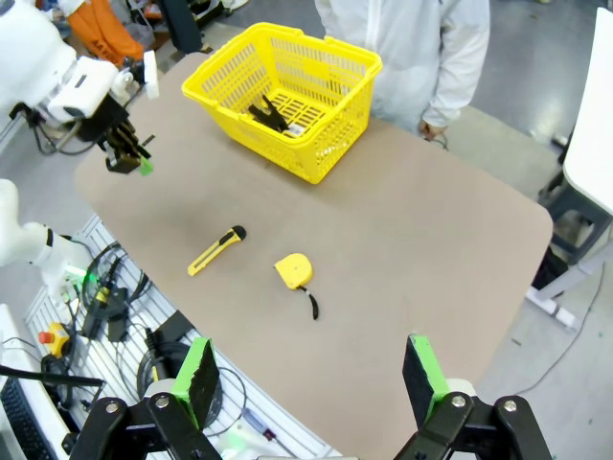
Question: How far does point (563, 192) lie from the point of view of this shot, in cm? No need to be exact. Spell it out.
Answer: One hundred fourteen centimetres

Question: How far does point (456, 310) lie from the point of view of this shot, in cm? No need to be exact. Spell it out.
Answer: Fifty-six centimetres

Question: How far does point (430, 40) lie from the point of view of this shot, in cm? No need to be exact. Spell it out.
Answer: Sixty-two centimetres

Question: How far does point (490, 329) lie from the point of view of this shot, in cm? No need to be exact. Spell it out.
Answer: Fifty-three centimetres

